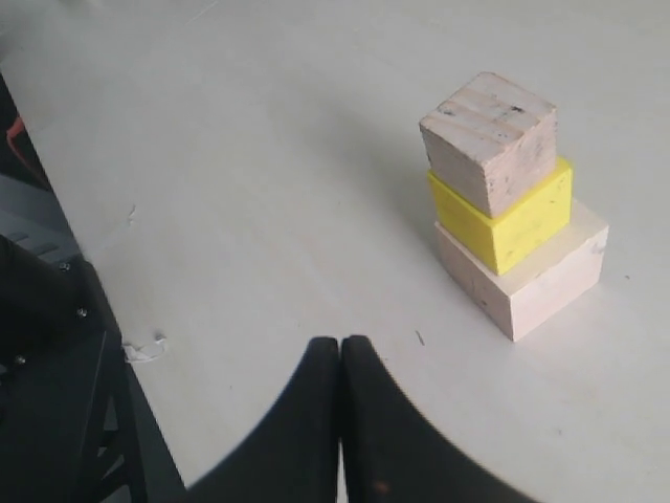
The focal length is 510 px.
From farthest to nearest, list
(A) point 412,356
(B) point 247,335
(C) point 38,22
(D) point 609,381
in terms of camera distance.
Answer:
(C) point 38,22
(B) point 247,335
(A) point 412,356
(D) point 609,381

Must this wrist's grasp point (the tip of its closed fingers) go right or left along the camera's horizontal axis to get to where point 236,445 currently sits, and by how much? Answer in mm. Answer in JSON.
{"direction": "left", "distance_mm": 80}

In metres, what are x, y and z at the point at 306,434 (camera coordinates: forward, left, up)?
(0.077, 0.004, -0.030)

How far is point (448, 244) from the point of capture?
38.6cm

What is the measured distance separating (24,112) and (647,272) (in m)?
0.878

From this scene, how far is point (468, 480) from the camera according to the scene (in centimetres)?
6.5

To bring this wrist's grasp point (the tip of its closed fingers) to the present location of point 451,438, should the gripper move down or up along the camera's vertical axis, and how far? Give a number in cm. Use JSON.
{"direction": "down", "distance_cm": 11.5}

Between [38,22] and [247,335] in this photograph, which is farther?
[38,22]

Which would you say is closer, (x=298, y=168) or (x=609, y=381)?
(x=609, y=381)

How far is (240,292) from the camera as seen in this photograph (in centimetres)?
50.2

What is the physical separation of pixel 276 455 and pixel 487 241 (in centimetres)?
26.3

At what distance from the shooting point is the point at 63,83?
2.772ft

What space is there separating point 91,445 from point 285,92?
43.9cm

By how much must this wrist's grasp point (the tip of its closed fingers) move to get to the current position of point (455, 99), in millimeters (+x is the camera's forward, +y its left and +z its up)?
(170, -67, 108)

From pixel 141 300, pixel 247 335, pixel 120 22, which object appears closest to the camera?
pixel 247 335

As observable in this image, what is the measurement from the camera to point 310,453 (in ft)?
0.237

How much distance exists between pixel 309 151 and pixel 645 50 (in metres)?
0.349

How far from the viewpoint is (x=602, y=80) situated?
1.652ft

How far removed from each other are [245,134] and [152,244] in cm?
17.1

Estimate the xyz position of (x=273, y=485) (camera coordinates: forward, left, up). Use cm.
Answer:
(6.4, 0.7, -3.1)

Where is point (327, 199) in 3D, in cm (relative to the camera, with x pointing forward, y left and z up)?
(53.1, 0.7, 3.2)

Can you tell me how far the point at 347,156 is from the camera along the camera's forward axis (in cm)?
55.5

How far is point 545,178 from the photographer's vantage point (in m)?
0.298

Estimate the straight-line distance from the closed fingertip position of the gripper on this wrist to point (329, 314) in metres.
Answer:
0.340

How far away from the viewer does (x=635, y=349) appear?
0.366 meters

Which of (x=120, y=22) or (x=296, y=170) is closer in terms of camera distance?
(x=296, y=170)

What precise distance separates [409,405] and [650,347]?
0.350 meters
